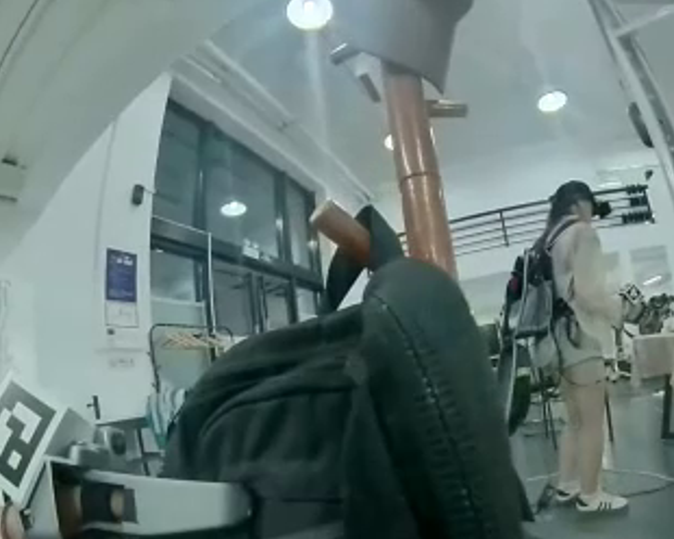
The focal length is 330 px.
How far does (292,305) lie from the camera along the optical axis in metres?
5.343

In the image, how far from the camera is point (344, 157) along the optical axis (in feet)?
19.319

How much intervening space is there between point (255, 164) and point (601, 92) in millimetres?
5555

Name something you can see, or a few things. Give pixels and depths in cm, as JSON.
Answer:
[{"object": "padded strap", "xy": [451, 420], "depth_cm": 6.8}]

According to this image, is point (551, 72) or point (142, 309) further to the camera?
point (551, 72)

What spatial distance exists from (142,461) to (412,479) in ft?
10.552

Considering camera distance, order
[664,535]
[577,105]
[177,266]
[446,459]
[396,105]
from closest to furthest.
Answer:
[446,459]
[396,105]
[664,535]
[177,266]
[577,105]

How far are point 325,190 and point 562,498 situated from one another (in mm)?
6051

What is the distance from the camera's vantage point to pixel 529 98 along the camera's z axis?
15.183 ft

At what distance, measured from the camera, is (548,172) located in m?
4.994

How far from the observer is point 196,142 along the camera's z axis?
14.807 ft

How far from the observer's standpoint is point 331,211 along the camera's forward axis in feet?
0.583

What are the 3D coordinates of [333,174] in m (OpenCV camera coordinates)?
(-0.091, -1.711, 6.226)

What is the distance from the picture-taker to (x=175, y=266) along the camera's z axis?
12.537 ft

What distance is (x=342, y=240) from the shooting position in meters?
0.178

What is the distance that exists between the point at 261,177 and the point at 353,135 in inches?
61.79

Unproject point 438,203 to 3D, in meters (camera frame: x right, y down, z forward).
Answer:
(0.070, -0.050, 0.233)

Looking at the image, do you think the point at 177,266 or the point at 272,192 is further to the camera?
the point at 272,192
